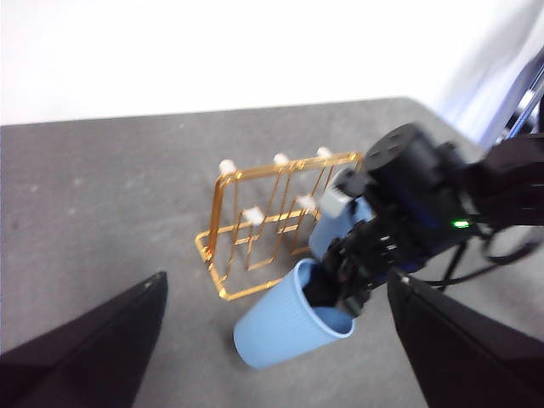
Along its own axes, the gripper should go toward the held cup at pixel (x=285, y=326) by 1 centimetre to the right and 17 centimetres down.
Relative to the camera, the held cup at pixel (x=285, y=326) sits at a depth of 37 centimetres.
